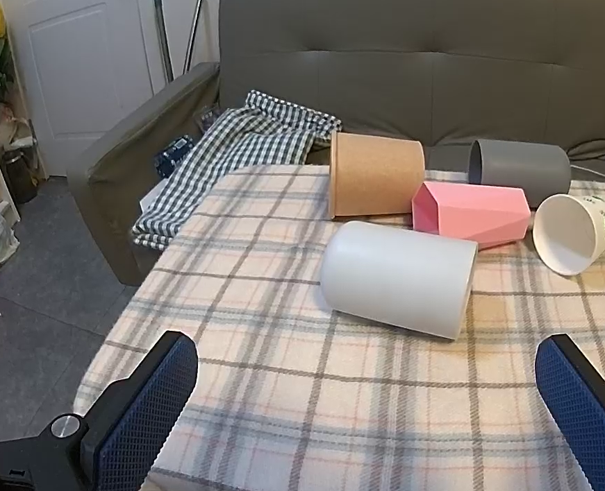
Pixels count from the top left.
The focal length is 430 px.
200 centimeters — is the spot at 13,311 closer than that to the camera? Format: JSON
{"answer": true}
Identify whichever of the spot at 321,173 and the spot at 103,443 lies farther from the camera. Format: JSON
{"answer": "spot at 321,173"}
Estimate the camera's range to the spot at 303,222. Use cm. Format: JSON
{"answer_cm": 43.4}
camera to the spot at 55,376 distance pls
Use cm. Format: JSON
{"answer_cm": 93.5}
